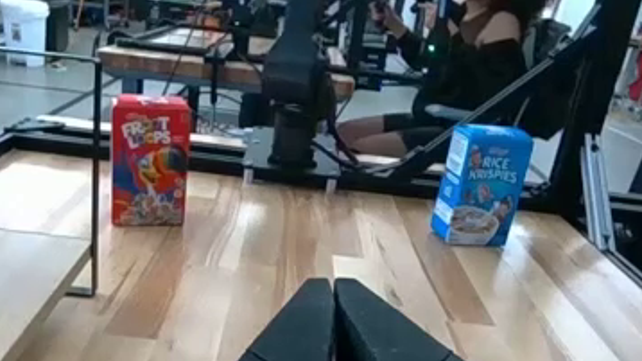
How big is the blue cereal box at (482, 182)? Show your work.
True span ≈ 12.9 cm
Opposite edges: (467, 244), (496, 127)
Span in the image = √((496 − 467)² + (244 − 127)²) = 121 px
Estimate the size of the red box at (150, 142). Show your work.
True span ≈ 12.8 cm
Opposite edges: (150, 97), (150, 225)
Span in the image = 225 − 97 = 128 px
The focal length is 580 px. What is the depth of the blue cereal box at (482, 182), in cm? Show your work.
Depth = focal length × true span ÷ span in the image = 580 × 12.9 ÷ 121 = 61.8 cm
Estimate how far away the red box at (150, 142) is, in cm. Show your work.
Depth = focal length × true span ÷ span in the image = 580 × 12.8 ÷ 128 = 58.0 cm
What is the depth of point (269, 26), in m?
2.060
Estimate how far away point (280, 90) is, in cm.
71.1
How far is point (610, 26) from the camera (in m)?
0.691
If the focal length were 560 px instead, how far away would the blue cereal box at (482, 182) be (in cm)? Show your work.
Depth = focal length × true span ÷ span in the image = 560 × 12.9 ÷ 121 = 59.7 cm
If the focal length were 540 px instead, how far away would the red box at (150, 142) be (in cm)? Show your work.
Depth = focal length × true span ÷ span in the image = 540 × 12.8 ÷ 128 = 54.0 cm
